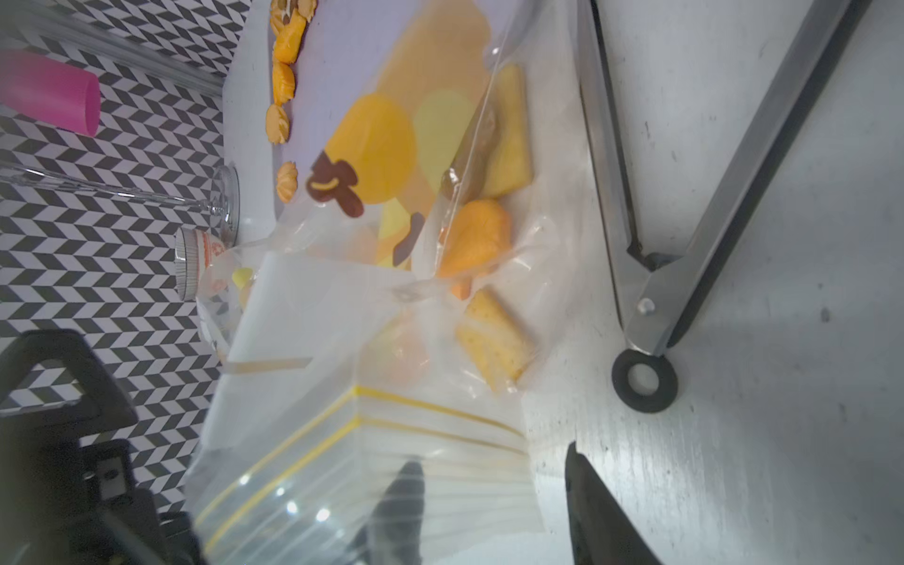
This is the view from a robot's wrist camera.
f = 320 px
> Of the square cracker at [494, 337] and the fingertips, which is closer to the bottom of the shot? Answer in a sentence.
The fingertips are nearer the bottom of the shot than the square cracker at [494, 337].
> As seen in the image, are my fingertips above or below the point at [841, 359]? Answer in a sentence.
In the image, the fingertips are below the point at [841, 359].
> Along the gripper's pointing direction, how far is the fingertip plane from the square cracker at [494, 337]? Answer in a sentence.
Ignoring sideways offset, the square cracker at [494, 337] is ahead of the fingertips along the gripper's axis by 6.8 centimeters.
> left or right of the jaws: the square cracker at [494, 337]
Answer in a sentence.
The lateral correction needed for the square cracker at [494, 337] is to the right.
